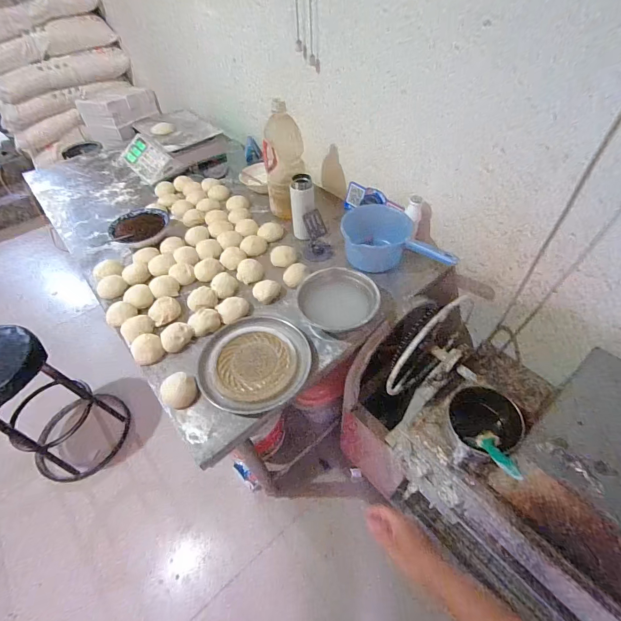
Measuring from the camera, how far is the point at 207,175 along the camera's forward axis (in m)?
1.345

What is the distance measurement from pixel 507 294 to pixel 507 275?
5.4cm

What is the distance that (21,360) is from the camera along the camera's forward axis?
3.458ft

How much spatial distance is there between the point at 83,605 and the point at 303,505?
790mm

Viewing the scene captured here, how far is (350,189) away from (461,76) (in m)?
0.445

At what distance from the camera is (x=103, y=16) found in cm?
194.4

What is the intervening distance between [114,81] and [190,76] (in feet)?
1.555

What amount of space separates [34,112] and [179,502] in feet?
7.809

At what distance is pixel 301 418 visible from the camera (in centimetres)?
118.1

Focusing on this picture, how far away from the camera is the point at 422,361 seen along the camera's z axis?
81.5cm

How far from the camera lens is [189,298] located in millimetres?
836

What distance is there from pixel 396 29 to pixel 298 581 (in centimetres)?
159.9

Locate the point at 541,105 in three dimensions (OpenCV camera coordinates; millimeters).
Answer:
(415, -366, 591)

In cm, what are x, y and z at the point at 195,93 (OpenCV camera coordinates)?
(-80.2, -150.9, 232.0)

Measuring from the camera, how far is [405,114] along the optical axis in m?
0.823

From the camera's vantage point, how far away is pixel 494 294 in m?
0.872

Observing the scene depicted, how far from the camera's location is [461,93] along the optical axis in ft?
2.267

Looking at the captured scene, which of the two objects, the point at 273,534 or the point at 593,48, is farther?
the point at 273,534

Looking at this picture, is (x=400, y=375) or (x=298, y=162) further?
(x=298, y=162)

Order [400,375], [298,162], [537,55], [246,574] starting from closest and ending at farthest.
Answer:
[537,55], [400,375], [298,162], [246,574]

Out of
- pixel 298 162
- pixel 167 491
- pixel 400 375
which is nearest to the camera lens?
pixel 400 375

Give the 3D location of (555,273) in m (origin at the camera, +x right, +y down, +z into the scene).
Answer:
(0.546, -0.082, 0.730)
